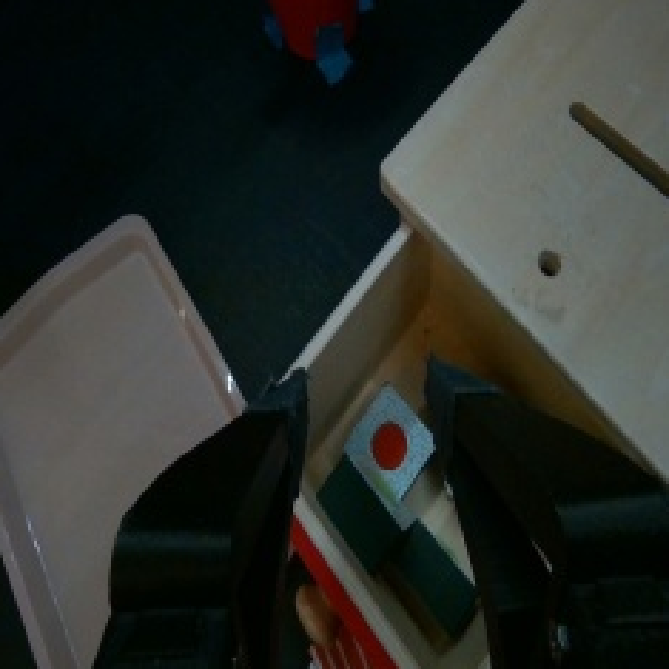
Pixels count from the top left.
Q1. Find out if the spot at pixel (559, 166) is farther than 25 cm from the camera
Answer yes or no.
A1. no

